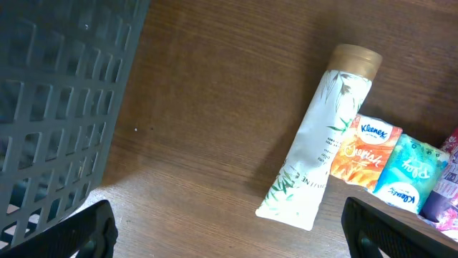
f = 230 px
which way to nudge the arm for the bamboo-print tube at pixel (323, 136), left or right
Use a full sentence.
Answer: In this image, the bamboo-print tube at pixel (323, 136) sits on the gripper's right.
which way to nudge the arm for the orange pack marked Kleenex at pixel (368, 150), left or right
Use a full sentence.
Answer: In this image, the orange pack marked Kleenex at pixel (368, 150) sits on the gripper's right.
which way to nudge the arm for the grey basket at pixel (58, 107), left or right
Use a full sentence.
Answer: In this image, the grey basket at pixel (58, 107) sits on the gripper's left.
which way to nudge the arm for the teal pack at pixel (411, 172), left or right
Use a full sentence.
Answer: In this image, the teal pack at pixel (411, 172) sits on the gripper's right.
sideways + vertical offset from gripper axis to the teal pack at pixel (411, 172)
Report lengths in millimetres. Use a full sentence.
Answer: The alignment correction needed for the teal pack at pixel (411, 172) in gripper coordinates is 195 mm right and 77 mm down.
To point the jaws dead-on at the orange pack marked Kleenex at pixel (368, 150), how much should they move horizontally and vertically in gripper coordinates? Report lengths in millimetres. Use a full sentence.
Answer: To line the gripper up with the orange pack marked Kleenex at pixel (368, 150) in its own frame, it should move 154 mm right and 60 mm down.
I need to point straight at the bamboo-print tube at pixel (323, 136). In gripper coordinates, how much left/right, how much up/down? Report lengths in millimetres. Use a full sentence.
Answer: The alignment correction needed for the bamboo-print tube at pixel (323, 136) in the gripper's frame is 100 mm right and 43 mm down.
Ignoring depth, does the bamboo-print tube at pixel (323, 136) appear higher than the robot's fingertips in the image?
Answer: Yes.
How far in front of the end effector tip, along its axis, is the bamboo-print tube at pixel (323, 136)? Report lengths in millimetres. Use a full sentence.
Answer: Moving straight along its axis, the tool tip reaches the level of the bamboo-print tube at pixel (323, 136) after 148 mm.
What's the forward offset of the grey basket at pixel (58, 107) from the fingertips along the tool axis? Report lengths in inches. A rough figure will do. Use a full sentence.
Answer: The grey basket at pixel (58, 107) lies ahead of the gripper tips, along the gripper axis, by 4 in.
